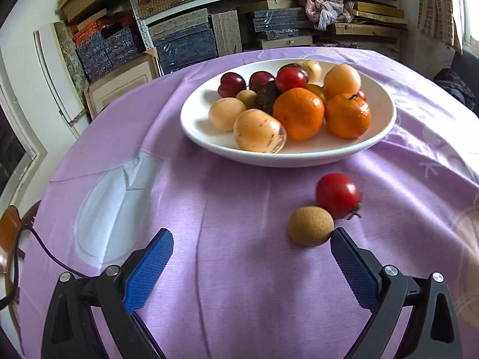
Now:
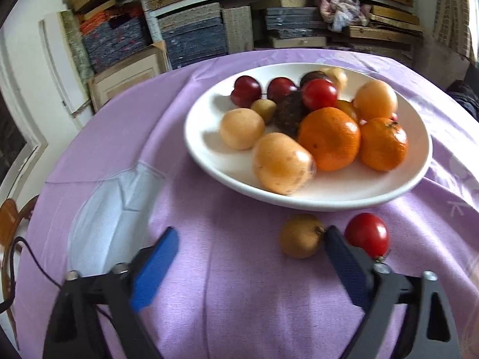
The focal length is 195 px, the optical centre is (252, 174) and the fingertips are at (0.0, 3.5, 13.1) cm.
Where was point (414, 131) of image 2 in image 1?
[381, 105]
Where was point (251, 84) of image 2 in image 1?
[235, 79]
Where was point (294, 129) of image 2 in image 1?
[270, 110]
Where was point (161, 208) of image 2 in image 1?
[161, 181]
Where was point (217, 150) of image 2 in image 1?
[208, 134]
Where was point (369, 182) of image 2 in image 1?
[337, 147]
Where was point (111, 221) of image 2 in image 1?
[116, 201]
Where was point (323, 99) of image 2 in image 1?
[292, 83]
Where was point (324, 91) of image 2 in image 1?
[293, 76]
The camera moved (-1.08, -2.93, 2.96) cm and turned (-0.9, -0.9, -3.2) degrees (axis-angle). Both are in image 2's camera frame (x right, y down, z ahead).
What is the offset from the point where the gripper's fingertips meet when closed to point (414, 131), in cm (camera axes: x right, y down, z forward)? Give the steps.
Same point in image 1: (381, 105)
Lens distortion: too large to triangulate
Depth ≈ 14.5 cm
Right of the camera ≈ 16.6 cm
Down from the camera ≈ -4.4 cm
Offset = (right, down, depth) - fingertips = (16.6, -4.4, 14.5) - (0.0, 3.5, 13.1) = (16.6, -7.9, 1.4) cm
If I closed now, would that point be between the fingertips? no
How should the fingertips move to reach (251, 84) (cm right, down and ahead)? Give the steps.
Same point in image 1: (235, 79)
Lens distortion: small
Without the rotation = (235, 79) rotated by (0.9, 0.9, 3.2) degrees = (243, 75)
Disparity in y = 75 - 84 = -9 px, too small to triangulate
Depth ≈ 21.1 cm
Right of the camera ≈ -0.1 cm
Down from the camera ≈ -10.5 cm
Offset = (right, down, depth) - fingertips = (-0.1, -10.5, 21.1) - (0.0, 3.5, 13.1) = (-0.1, -14.0, 8.0) cm
If I closed now, would that point be between the fingertips? no
